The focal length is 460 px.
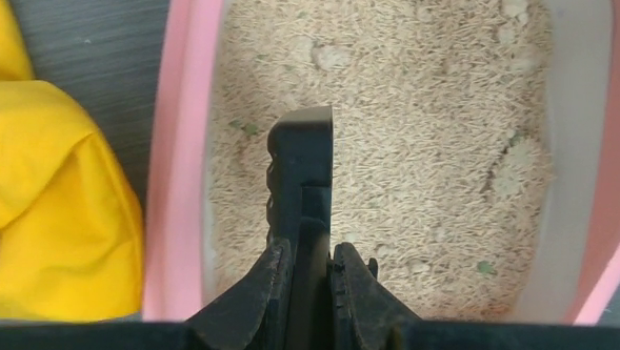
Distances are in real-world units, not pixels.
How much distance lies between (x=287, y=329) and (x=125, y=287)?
0.581ft

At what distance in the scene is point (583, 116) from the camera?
305 mm

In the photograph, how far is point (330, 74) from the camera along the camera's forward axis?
0.33 m

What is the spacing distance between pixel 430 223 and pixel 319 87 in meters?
0.13

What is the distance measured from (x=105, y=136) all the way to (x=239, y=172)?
102 millimetres

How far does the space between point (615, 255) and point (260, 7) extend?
26.9 centimetres

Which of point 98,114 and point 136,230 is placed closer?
point 136,230

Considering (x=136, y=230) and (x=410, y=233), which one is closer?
(x=136, y=230)

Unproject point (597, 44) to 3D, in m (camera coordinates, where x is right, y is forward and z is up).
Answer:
(0.189, 0.297, 0.085)

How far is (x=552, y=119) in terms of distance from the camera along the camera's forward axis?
0.33 m

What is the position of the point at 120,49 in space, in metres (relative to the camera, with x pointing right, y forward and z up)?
(-0.137, 0.334, 0.091)

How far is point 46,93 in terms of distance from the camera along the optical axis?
0.728ft

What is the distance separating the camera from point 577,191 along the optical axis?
1.005ft

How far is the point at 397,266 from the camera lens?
348mm

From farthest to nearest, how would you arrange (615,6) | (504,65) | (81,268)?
1. (504,65)
2. (615,6)
3. (81,268)

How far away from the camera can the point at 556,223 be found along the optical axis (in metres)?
0.32

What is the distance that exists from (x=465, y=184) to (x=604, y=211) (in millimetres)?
95

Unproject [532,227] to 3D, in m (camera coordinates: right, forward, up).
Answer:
(0.165, 0.332, -0.039)

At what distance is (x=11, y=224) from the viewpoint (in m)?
0.23

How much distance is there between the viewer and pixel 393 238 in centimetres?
34.7

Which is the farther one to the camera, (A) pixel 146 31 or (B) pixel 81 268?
(A) pixel 146 31

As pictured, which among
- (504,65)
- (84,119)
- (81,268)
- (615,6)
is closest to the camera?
(84,119)

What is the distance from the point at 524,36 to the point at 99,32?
307mm
